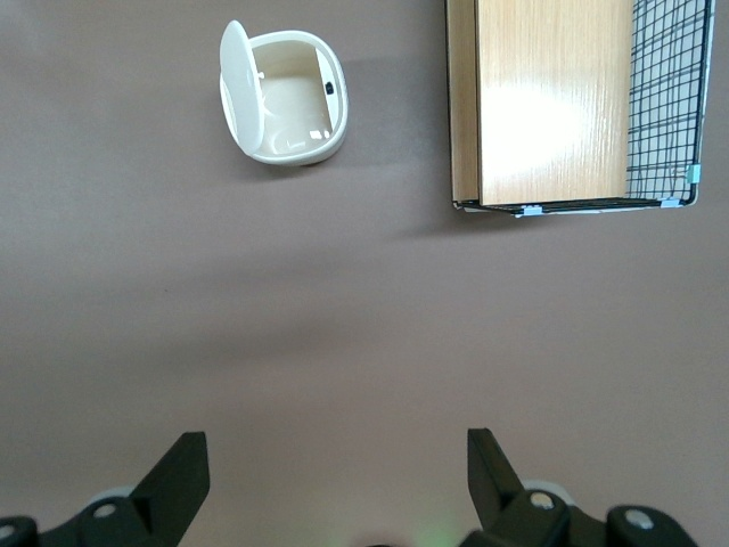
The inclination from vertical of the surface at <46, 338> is 90°.
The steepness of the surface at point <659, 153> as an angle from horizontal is 88°.
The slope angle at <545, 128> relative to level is 1°.
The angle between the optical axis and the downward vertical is 10°.
